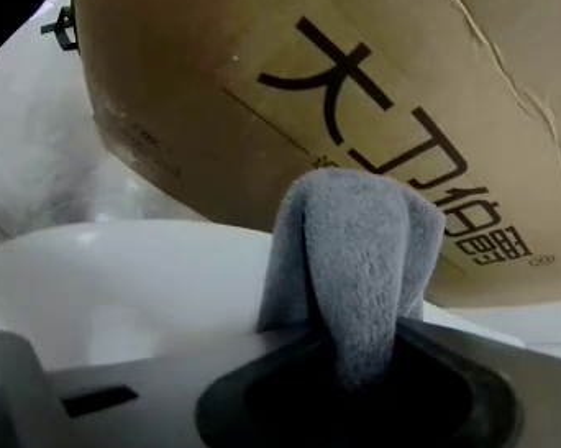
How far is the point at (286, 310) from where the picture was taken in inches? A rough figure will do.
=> 4
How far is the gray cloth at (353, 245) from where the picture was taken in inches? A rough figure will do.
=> 4
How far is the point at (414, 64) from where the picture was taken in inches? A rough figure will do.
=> 4
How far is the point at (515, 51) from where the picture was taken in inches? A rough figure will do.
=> 3
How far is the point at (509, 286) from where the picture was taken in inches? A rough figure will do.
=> 11
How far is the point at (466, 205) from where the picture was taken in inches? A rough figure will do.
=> 7
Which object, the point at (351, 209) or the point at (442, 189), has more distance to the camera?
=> point at (442, 189)
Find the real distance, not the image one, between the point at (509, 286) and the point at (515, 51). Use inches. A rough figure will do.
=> 15
